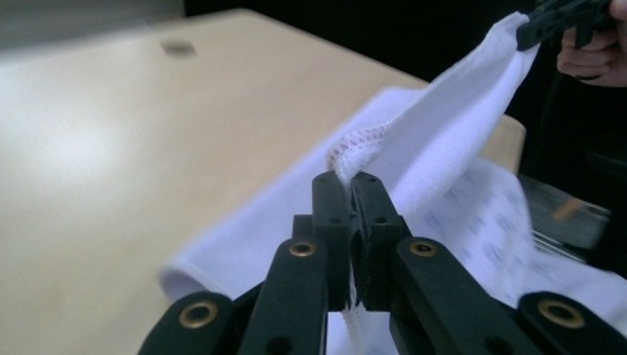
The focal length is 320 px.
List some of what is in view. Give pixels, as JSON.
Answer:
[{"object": "cloth", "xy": [444, 126]}]

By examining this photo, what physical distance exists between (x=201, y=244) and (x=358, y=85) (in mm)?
375

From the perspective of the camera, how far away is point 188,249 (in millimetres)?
243

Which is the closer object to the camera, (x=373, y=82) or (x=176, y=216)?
(x=176, y=216)

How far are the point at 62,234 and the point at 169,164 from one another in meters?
0.10

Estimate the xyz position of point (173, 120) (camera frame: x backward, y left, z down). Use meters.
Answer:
(-0.362, 0.158, -0.065)

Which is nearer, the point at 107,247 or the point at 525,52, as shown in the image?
the point at 107,247

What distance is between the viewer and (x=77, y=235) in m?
0.24

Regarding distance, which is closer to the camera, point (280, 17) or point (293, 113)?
point (293, 113)

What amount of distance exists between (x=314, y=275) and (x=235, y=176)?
266 millimetres

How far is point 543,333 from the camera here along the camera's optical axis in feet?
0.16

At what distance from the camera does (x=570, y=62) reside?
35.3cm

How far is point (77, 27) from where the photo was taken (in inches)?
55.27

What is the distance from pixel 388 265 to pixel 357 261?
1.1 cm

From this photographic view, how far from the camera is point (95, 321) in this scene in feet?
0.65

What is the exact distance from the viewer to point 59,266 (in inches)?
8.66

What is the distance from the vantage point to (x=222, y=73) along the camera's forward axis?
18.21 inches

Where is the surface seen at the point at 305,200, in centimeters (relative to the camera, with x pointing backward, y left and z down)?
(-29.8, 0.8, 2.1)
